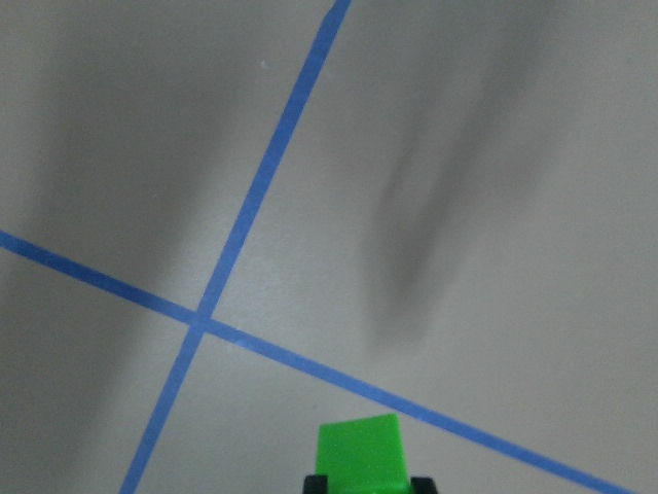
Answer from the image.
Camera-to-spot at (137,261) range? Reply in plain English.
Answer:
29.3 cm.
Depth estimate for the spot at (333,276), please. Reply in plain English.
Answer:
Roughly 29.9 cm.
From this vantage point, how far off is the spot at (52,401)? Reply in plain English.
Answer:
That's 31.4 cm.
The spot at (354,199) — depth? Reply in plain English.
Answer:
I'd estimate 28.8 cm.
